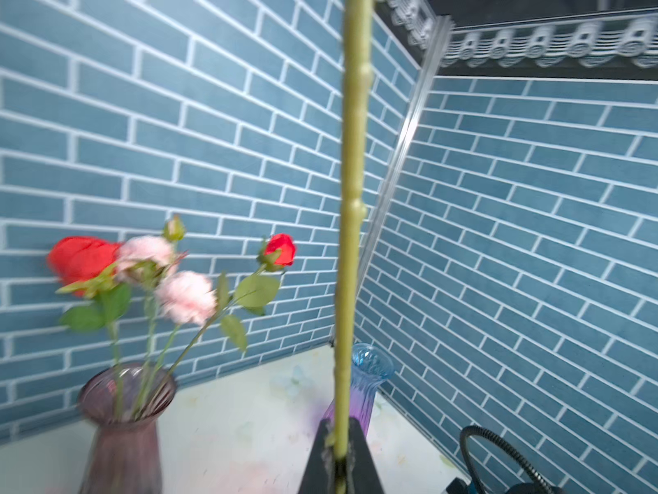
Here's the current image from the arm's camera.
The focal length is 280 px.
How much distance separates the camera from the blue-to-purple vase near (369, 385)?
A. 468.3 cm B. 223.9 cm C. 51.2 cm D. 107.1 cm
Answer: C.
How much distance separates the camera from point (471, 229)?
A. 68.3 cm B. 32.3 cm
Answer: A.
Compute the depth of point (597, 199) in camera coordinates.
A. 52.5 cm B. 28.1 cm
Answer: A.
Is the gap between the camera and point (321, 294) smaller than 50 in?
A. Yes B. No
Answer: A.
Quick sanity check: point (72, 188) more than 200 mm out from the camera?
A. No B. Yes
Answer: B.
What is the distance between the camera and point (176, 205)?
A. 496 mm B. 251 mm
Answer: A.
